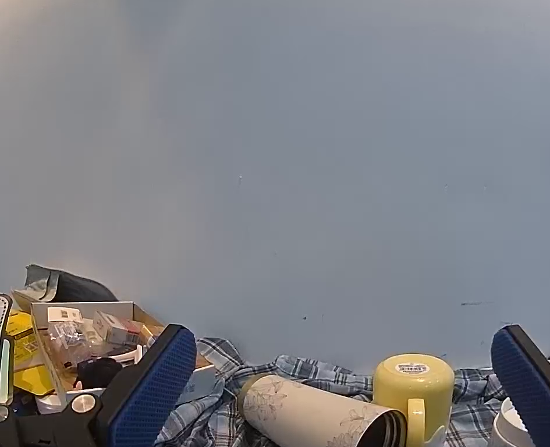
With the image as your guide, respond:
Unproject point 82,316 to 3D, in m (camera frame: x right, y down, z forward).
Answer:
(-0.300, 0.137, 0.477)

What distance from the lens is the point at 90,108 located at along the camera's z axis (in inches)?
23.16

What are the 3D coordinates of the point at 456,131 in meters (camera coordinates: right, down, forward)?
(0.278, -0.146, 0.492)

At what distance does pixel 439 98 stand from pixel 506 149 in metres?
0.14

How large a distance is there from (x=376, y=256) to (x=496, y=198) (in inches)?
8.55

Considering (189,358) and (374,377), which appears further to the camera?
(374,377)

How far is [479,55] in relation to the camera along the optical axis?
0.48 meters

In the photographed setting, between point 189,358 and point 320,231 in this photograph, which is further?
point 320,231

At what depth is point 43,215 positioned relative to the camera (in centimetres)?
60.2

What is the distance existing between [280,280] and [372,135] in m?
0.26

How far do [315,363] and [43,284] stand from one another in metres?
0.47

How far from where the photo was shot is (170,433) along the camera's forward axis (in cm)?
28.9

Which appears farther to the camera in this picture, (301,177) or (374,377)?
(301,177)

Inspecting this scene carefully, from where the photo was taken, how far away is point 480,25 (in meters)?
0.48

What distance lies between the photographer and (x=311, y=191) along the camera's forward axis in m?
0.53

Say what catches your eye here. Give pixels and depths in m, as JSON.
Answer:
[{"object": "cream flask", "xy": [320, 427], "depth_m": 0.265}]

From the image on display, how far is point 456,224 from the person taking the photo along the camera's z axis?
1.621ft

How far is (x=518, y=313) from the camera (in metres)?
0.47
